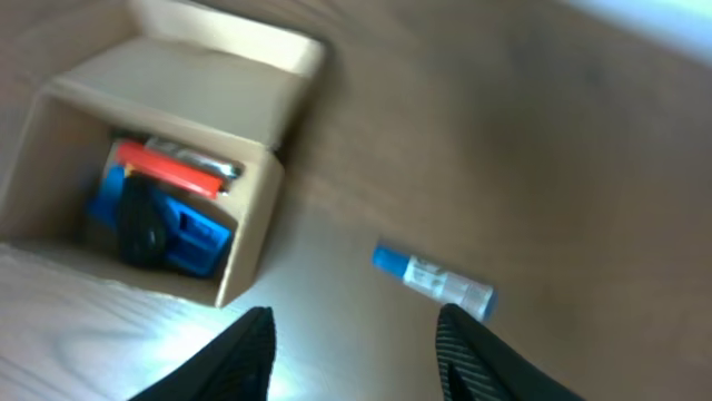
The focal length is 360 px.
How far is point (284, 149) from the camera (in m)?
0.396
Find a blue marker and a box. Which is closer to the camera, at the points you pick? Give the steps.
Blue marker: pixel (451, 289), depth ≈ 38.6 cm
Box: pixel (201, 82), depth ≈ 34.8 cm
Compare the depths: 34.8 < 38.6
Closer to the camera: box
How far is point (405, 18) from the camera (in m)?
0.415
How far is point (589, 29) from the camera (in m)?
0.423
